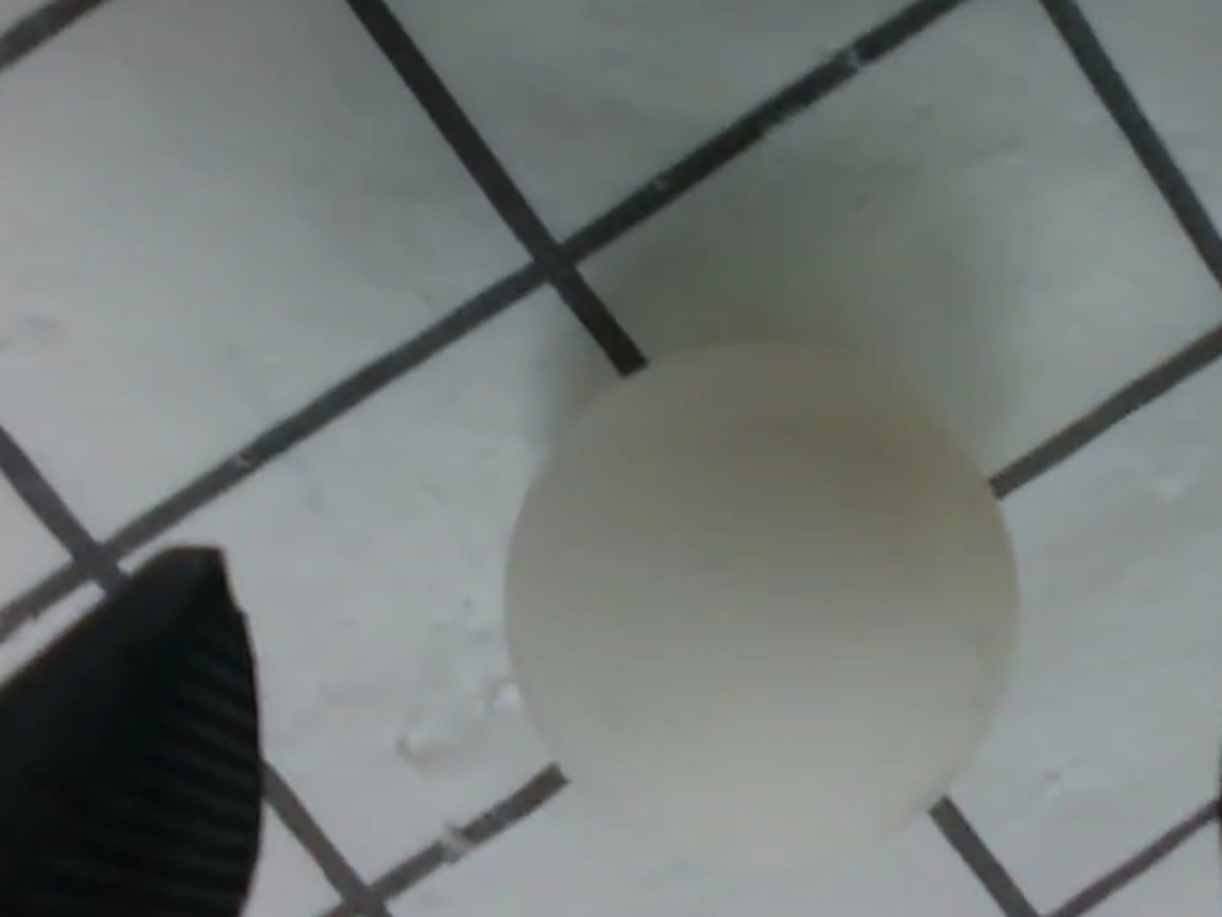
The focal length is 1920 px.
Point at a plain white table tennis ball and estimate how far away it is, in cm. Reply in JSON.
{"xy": [760, 551], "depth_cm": 13.5}
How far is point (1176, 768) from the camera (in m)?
0.175
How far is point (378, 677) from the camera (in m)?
0.168
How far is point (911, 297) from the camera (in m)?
0.163
